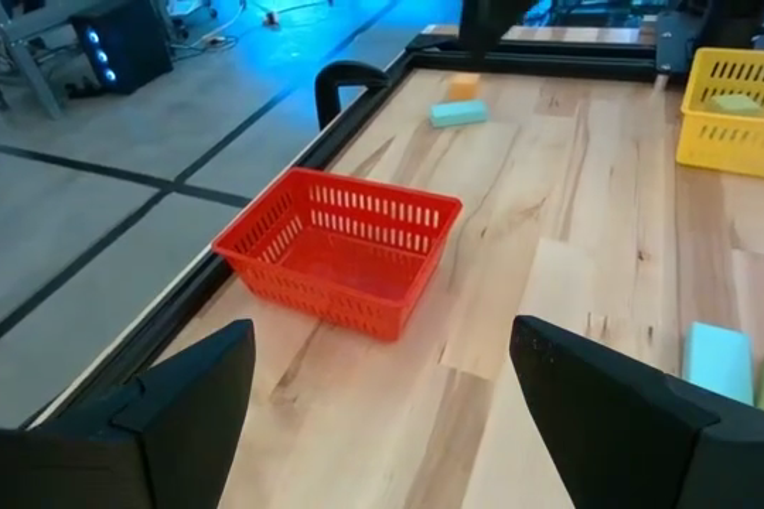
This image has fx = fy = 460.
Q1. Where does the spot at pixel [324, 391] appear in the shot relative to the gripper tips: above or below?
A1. below

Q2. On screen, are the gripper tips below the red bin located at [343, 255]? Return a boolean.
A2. true

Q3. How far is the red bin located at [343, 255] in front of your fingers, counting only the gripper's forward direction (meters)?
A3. 0.271 meters

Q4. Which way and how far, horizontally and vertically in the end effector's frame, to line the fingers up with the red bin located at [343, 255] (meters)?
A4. left by 0.008 meters, then down by 0.074 meters

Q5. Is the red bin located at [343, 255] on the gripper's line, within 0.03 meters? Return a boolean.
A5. false

